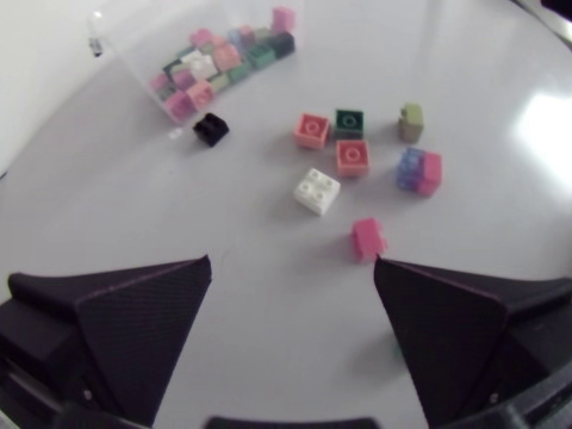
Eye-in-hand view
open gripper how much for the white brick seen at (317,188) (millimeters)?
Best guess: 36 millimetres.

Please identify which of the white brick seen at (317,188) and the red brick seen at (368,236) is nearest the camera.
The red brick is closest.

